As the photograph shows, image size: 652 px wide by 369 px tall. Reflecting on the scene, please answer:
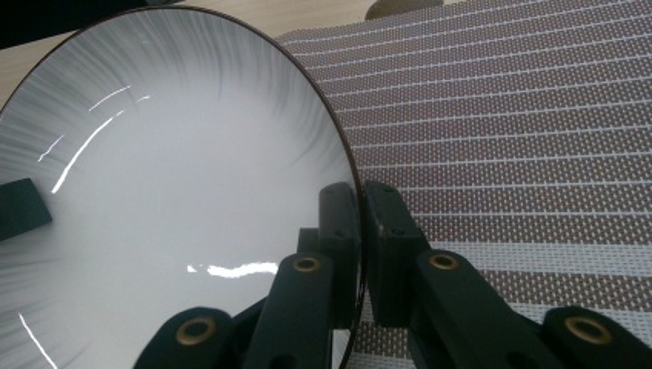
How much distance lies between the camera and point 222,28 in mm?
119

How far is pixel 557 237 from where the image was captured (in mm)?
128

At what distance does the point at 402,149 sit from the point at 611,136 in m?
0.09

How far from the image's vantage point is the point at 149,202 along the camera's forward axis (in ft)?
0.55

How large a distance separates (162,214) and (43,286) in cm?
6.7

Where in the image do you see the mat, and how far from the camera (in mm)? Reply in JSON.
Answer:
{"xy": [522, 131], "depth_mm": 153}

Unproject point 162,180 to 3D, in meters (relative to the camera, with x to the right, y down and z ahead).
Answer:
(-0.081, -0.002, 0.165)

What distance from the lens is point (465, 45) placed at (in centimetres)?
18.7

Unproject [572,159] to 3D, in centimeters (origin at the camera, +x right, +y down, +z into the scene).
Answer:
(10.4, -1.1, 14.0)

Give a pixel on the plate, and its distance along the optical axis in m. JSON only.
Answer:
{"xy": [168, 191], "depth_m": 0.165}

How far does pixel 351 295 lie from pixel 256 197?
8.4cm

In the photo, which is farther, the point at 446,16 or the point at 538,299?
the point at 446,16

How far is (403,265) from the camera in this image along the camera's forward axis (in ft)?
0.24

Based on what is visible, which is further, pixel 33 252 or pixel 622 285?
pixel 33 252

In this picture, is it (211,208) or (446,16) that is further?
(446,16)

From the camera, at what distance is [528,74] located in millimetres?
166

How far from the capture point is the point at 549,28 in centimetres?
17.5

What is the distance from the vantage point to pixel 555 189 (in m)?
0.14

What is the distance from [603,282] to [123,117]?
8.42 inches
